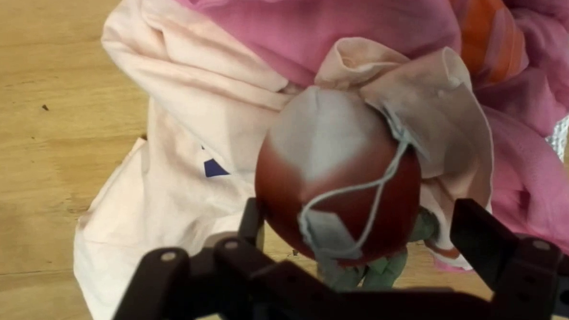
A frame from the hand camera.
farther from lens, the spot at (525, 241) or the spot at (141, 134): spot at (141, 134)
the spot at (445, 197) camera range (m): 0.161
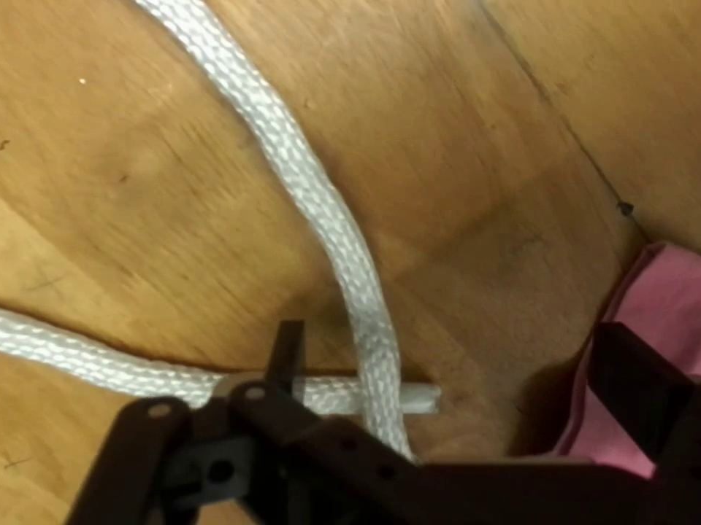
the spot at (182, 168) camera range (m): 0.170
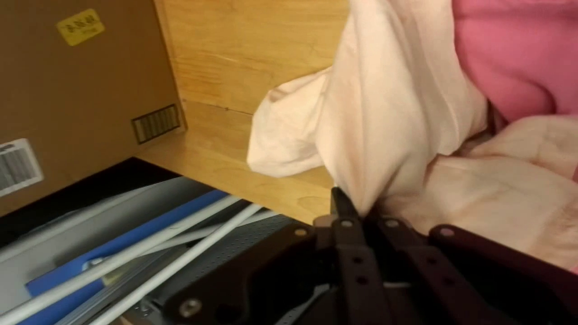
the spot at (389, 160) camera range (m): 0.133
